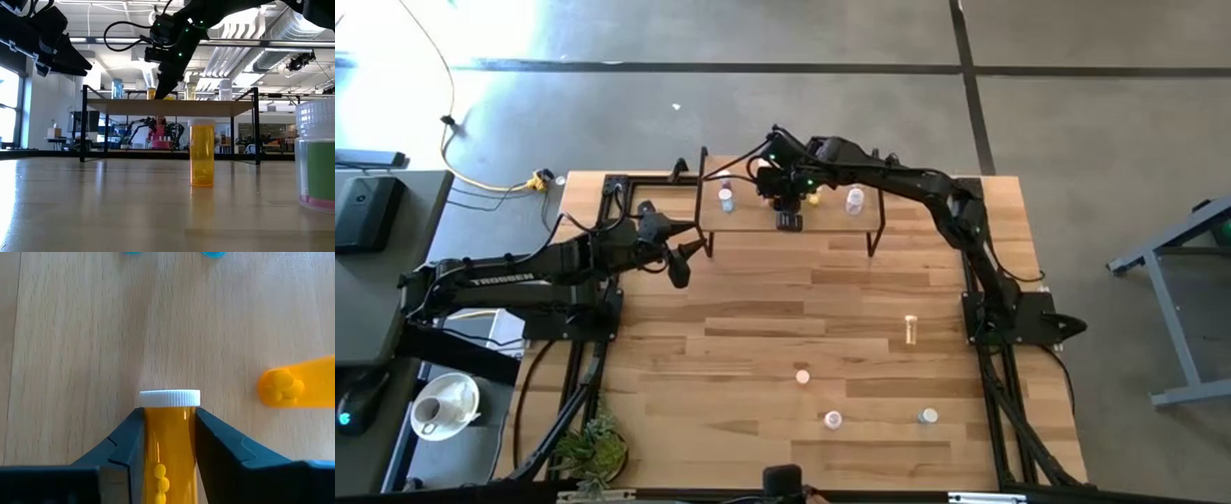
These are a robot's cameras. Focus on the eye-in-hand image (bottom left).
**Question:** Let me know the depth of the cap at column 170, row 398. (in inches) Number only.
**Answer:** 3.5

**Question:** Guess how far the spot at column 137, row 375 is from the lens. (in inches) Number only.
**Answer:** 4.2

**Question:** Need the farther of the spot at column 199, row 270 and the spot at column 293, row 262 from the camera.
**Answer:** spot at column 293, row 262

**Question:** I need to know if the spot at column 308, row 378 is closer than 9 inches to the camera. (Y/N)
**Answer:** Y

**Question:** I'd like the distance from the camera to the spot at column 45, row 325. (in inches) Number only.
**Answer:** 3.9

**Question:** How far does the spot at column 317, row 284 lie from the point of view of this shot (inches)? Number only.
**Answer:** 5.8

**Question:** Depth to the spot at column 30, row 277, please. (in inches) Number only.
**Answer:** 3.9

